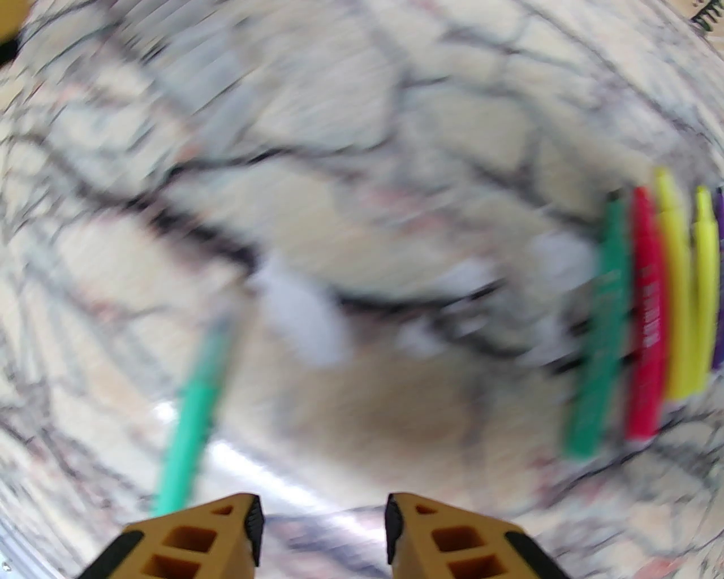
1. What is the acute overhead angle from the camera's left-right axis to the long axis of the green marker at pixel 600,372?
78°
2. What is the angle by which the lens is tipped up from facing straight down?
5°
